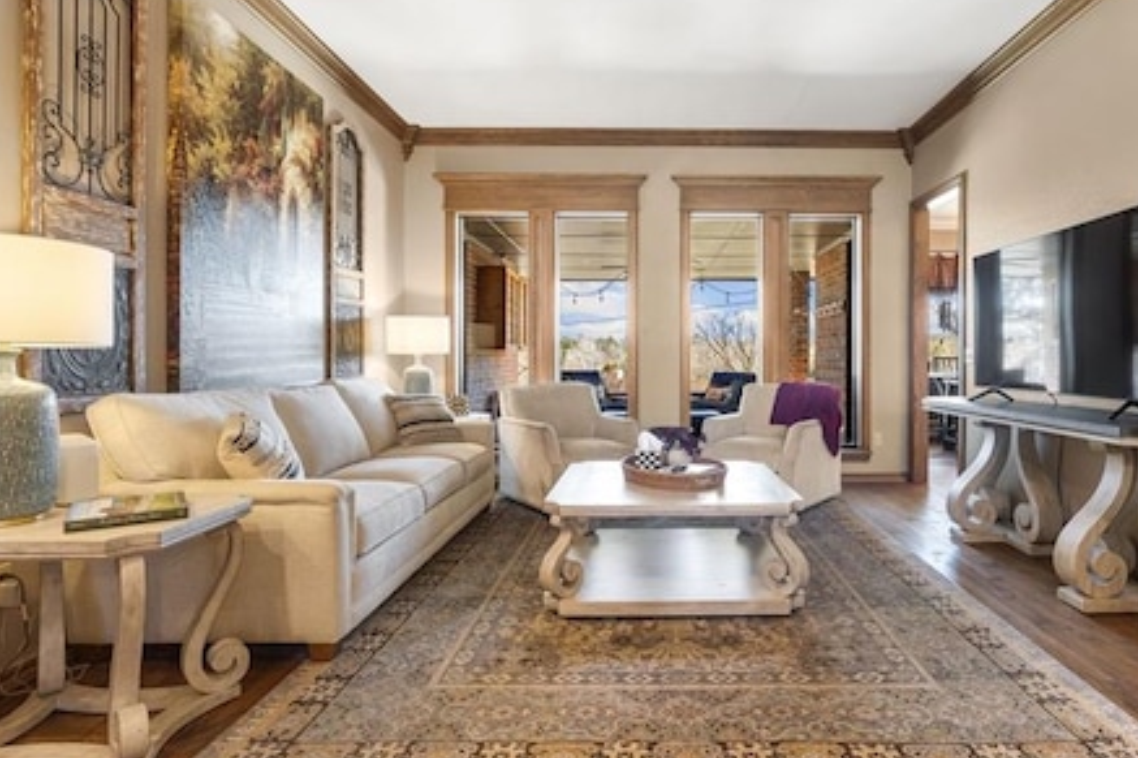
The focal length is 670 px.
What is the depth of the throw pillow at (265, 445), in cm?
245.1
